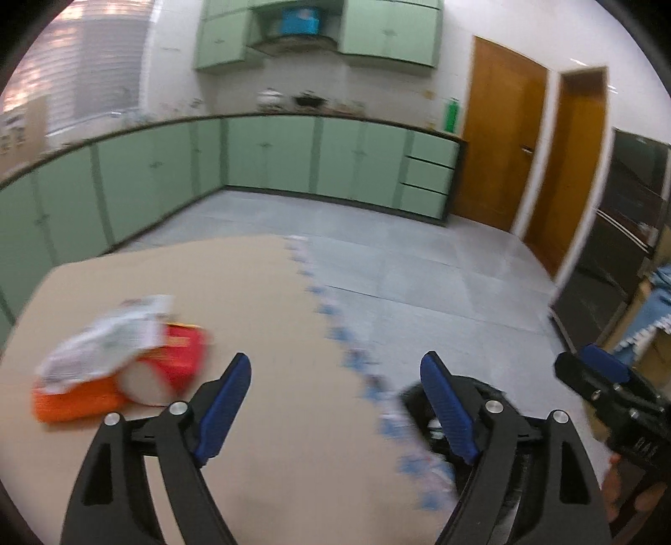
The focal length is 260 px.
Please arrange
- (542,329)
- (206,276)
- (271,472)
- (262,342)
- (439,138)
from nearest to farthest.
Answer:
(271,472), (262,342), (206,276), (542,329), (439,138)

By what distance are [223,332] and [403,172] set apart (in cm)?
185.9

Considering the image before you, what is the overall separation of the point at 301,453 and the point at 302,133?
2068 mm

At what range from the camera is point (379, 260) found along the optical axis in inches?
53.79

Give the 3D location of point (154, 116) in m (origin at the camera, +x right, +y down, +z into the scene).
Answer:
(-1.540, -1.434, 1.398)

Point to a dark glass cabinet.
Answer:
[629,218]

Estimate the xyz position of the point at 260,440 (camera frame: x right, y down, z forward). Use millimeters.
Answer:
(-57, 116, 161)

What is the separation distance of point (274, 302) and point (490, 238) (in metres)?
2.196

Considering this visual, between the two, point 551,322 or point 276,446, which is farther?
point 551,322

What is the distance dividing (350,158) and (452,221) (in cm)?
104.6

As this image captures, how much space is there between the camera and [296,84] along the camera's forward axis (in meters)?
1.872

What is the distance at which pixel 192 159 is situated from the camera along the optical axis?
1609 millimetres

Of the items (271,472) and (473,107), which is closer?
(271,472)

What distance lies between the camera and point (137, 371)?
144mm

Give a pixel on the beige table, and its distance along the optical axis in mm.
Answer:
[259, 294], 294 mm

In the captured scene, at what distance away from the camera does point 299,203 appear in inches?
77.15

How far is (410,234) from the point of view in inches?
66.60

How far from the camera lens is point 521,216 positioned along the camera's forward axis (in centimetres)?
202.4

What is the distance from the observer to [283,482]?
0.137 metres
